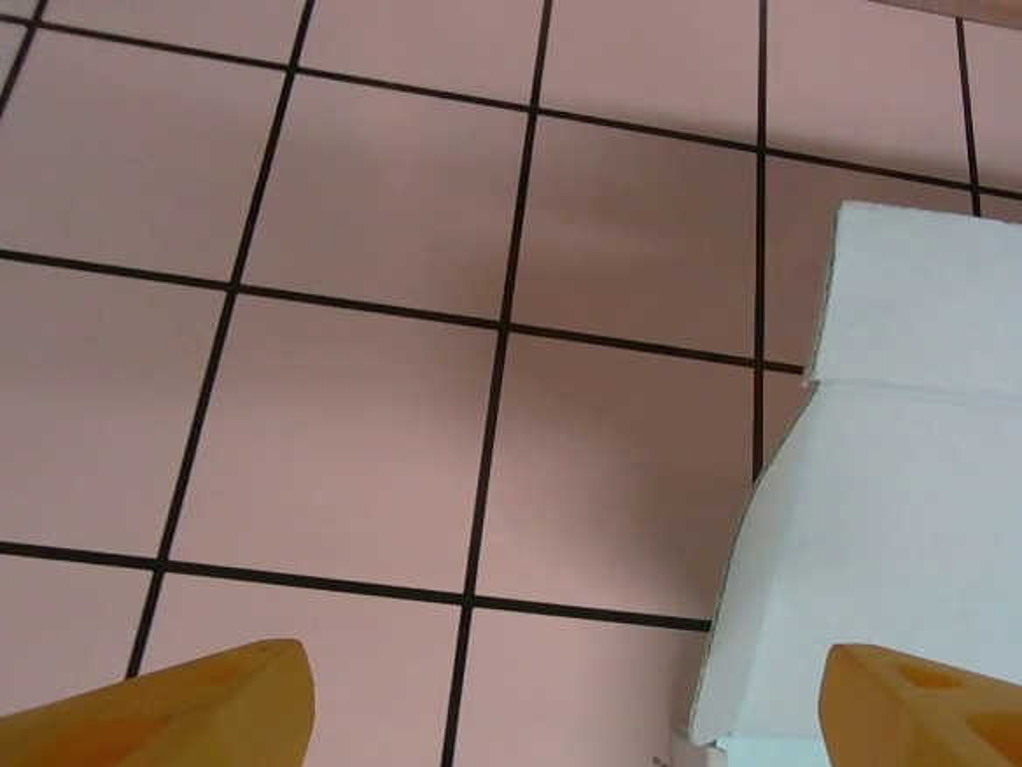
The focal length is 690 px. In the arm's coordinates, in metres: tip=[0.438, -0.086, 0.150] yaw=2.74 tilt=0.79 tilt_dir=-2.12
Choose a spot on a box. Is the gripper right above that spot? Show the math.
Box: at (945, 473)
Where the gripper would land: (496, 663)
Gap right in the picture ≈ 0.101 m
Gap up in the picture ≈ 0.045 m
Picture right, in the arm's axes = (cos(yaw), sin(yaw)) = (cos(2.74), sin(2.74)) = (-0.920, 0.391)
Picture up, in the arm's axes = (-sin(yaw), cos(yaw)) = (-0.391, -0.920)
Move = gap right · picture right + gap up · picture up = 0.101 · (-0.920, 0.391) + 0.045 · (-0.391, -0.920) = (-0.111, -0.002) m
Goal = tip + move = (0.438, -0.086) + (-0.111, -0.002) = (0.327, -0.088) m
Length of the move = √((-0.111)² + (-0.002)²) = 0.111 m
Lined up (within 0.02 m)? 0.111 ≥ 0.02, so no
